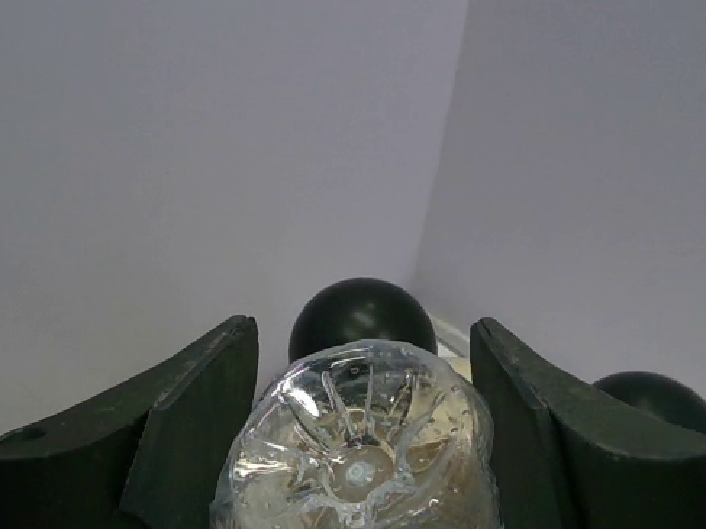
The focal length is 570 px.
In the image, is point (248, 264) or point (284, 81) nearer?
point (284, 81)

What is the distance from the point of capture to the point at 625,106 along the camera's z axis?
0.502 m

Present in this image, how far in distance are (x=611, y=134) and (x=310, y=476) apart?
0.510m

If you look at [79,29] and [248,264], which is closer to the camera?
[79,29]

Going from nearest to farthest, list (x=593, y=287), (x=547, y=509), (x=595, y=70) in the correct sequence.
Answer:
(x=547, y=509)
(x=595, y=70)
(x=593, y=287)

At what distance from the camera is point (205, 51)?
1.250ft

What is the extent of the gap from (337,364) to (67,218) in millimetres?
307

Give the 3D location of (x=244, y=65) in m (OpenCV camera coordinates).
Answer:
(-0.077, -0.142, 0.410)

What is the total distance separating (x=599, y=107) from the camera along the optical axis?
0.520 m

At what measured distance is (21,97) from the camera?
1.038ft

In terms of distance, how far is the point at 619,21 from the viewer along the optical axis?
18.65 inches

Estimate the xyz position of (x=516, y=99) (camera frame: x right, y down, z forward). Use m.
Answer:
(0.170, -0.171, 0.577)

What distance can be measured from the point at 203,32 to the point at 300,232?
22.7 centimetres

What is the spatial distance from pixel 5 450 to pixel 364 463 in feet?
0.209

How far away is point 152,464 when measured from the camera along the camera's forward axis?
0.087 metres

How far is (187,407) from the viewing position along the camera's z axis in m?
0.101

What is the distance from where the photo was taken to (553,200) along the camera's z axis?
59.8 cm

